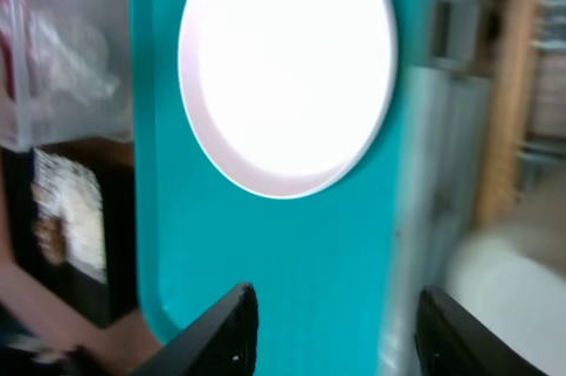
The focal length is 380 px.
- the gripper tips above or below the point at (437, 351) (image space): above
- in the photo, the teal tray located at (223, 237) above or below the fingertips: above
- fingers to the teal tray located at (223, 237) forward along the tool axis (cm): 21
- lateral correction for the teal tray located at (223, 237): left
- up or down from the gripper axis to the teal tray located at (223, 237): down
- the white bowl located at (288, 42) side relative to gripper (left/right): left
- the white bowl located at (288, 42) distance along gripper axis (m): 0.21
